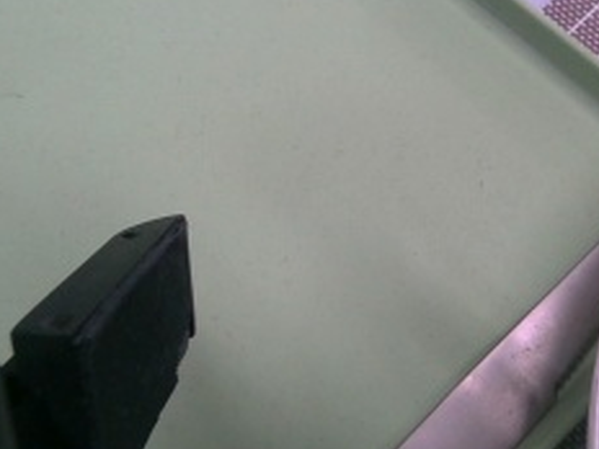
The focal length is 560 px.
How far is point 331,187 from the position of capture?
172mm

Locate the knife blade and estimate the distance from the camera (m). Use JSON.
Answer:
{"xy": [504, 390], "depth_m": 0.147}

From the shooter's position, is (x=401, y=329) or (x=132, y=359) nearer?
(x=132, y=359)

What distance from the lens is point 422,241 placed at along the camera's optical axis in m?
0.16

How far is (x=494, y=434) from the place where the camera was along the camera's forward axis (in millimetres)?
145

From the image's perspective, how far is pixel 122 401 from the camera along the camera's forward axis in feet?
0.24

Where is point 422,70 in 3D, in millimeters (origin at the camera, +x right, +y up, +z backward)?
(40, 50, -178)

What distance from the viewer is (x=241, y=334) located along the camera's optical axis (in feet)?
0.54

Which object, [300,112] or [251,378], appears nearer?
[251,378]

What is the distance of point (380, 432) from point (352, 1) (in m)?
0.14

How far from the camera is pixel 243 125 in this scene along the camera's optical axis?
18.2cm

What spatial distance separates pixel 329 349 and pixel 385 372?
0.02 meters

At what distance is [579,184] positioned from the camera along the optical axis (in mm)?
161

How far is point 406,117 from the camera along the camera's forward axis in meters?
0.17

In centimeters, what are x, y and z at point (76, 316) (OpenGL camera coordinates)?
(-2.6, -1.1, -6.9)

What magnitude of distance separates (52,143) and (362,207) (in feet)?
0.34

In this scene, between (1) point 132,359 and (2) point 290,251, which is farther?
(2) point 290,251

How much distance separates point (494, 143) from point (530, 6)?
0.05 metres
